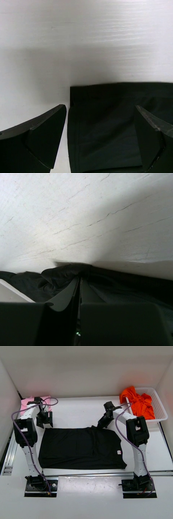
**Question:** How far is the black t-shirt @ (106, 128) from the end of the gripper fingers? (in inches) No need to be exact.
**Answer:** roughly 3 inches

